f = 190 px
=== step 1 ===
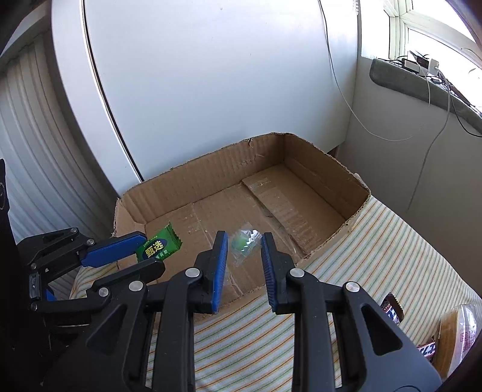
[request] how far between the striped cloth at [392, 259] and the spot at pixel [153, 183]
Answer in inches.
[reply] Roughly 12.6 inches
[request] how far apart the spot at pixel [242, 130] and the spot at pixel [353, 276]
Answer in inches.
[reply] Roughly 10.7 inches
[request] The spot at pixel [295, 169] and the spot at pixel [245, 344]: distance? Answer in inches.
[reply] Roughly 9.7 inches
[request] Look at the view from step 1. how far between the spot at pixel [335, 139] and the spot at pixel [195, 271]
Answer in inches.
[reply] Roughly 23.6 inches
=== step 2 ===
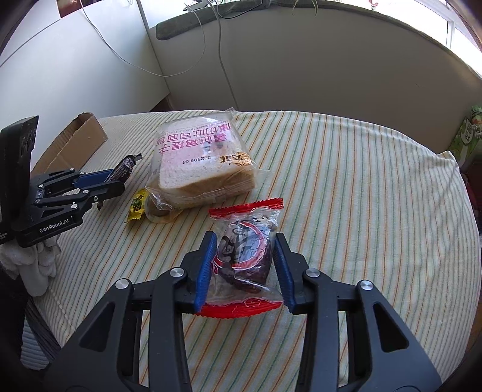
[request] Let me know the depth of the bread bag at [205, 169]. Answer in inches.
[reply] Roughly 5.3 inches
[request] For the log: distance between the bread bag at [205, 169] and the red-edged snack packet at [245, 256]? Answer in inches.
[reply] Roughly 2.8 inches
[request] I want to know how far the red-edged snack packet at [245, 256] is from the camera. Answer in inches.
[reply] Roughly 3.8 inches
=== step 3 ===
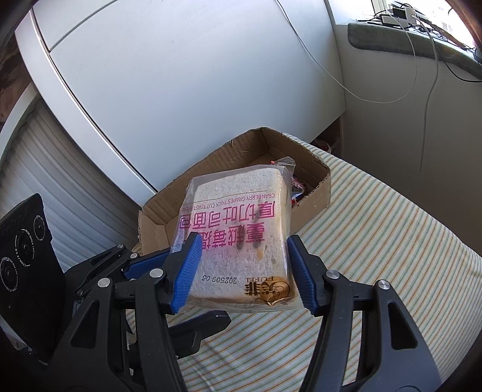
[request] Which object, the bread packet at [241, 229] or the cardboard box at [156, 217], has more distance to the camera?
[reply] The cardboard box
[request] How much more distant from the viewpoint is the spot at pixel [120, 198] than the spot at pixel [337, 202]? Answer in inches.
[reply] Roughly 6.7 inches
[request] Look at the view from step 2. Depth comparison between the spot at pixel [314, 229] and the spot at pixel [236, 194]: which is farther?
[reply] The spot at pixel [236, 194]
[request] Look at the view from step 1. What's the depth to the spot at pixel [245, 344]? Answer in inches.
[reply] Roughly 5.1 inches
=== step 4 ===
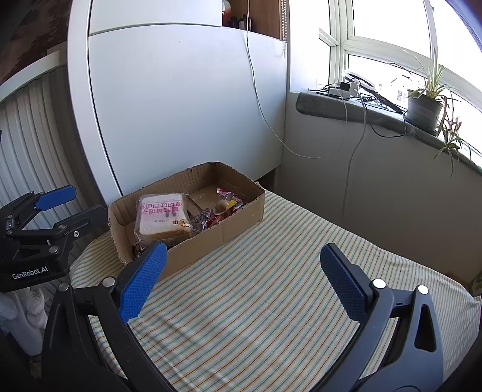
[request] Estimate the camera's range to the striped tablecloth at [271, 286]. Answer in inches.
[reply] Roughly 9.4 inches
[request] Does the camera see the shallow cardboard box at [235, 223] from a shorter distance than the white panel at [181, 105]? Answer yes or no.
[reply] Yes
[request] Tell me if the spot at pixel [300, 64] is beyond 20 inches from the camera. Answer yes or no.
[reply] Yes
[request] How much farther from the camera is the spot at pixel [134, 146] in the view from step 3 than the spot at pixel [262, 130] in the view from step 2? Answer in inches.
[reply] 1.7 inches
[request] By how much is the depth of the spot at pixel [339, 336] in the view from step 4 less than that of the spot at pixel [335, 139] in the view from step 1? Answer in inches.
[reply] 14.7 inches
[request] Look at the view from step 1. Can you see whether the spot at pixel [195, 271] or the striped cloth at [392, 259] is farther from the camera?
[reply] The striped cloth at [392, 259]
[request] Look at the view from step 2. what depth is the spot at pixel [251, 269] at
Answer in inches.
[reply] Roughly 3.7 inches
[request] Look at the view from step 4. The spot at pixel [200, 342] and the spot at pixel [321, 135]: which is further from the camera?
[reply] The spot at pixel [321, 135]
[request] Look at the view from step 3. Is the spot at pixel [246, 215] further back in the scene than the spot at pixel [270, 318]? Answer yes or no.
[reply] No
